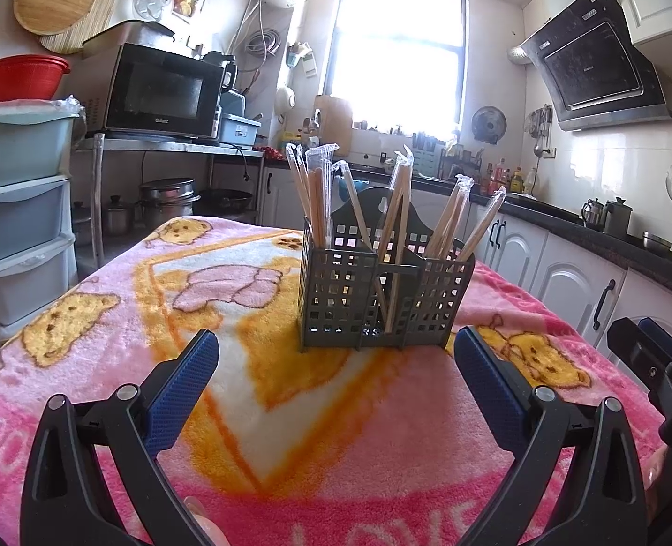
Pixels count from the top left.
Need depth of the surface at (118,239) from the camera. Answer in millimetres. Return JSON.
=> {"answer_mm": 808}
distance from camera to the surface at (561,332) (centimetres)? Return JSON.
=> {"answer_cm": 37}
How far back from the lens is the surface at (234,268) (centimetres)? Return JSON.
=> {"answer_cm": 44}
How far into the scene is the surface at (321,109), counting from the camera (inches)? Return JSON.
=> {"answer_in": 76}
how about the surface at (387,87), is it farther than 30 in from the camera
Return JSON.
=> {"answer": true}
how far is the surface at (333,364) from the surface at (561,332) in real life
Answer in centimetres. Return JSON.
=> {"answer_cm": 40}
